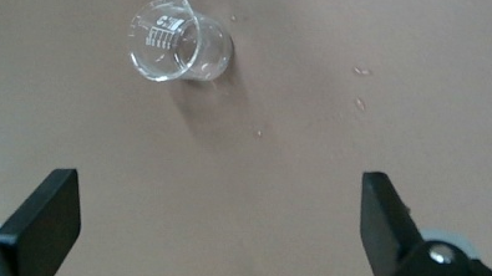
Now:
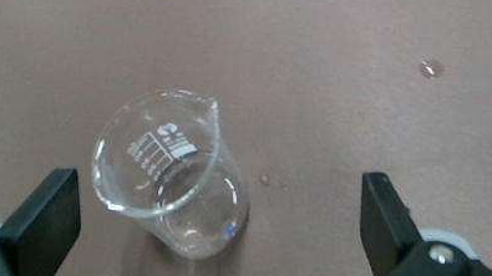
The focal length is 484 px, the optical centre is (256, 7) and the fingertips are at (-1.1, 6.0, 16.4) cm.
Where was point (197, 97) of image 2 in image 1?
out of view
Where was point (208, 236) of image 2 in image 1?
[215, 63]
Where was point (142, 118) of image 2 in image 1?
[145, 26]
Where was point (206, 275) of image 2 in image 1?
[223, 84]
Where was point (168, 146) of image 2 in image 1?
[167, 27]
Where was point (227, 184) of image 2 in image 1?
[212, 29]
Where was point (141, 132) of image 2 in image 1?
[148, 31]
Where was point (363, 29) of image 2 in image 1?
out of view
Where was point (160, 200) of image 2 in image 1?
[179, 62]
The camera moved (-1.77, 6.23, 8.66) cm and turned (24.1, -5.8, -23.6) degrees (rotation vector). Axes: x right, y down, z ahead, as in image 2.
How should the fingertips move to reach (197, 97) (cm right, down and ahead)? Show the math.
Match in image 1: out of view, so can't triangulate
Estimated depth ≈ 26.0 cm
Right of the camera = (x − centre x) × depth ÷ focal length = (197 − 256) × 26.0 ÷ 484 = -3.2 cm
Down from the camera = (y − centre y) × depth ÷ focal length = (97 − 7) × 26.0 ÷ 484 = 4.8 cm
From the fingertips = (right, down, depth) − fingertips = (-3.2, 4.8, 26.0) − (-1.1, 6.0, 16.4) = (-2.1, -1.2, 9.6) cm
Is that point where the fingertips would close? no
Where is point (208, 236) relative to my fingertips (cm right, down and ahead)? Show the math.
Match in image 1: (215, 63)
Lens distortion: small
Without the rotation = (215, 63) rotated by (-24.1, 5.8, 23.6) degrees = (194, 272)
Disparity in y = 272 − 236 = 36 px
Pixels from centre = 272 − 7 = 265 px
Depth = (focal length × move down − pixels from centre × move ahead) ÷ disparity = (484 × 6.23 − 265 × 8.66) ÷ 36 = (3015.32 − 2294.9) ÷ 36 = 720.42 ÷ 36 = 20.0 cm
Right of the camera = (x − centre x) × depth ÷ focal length = (208 − 256) × 20.0 ÷ 484 = -2.0 cm
Down from the camera = (y − centre y) × depth ÷ focal length = (236 − 7) × 20.0 ÷ 484 = 9.5 cm
From the fingertips = (right, down, depth) − fingertips = (-2.0, 9.5, 20.0) − (-1.1, 6.0, 16.4) = (-0.9, 3.5, 3.6) cm
Is that point where the fingertips would close? no
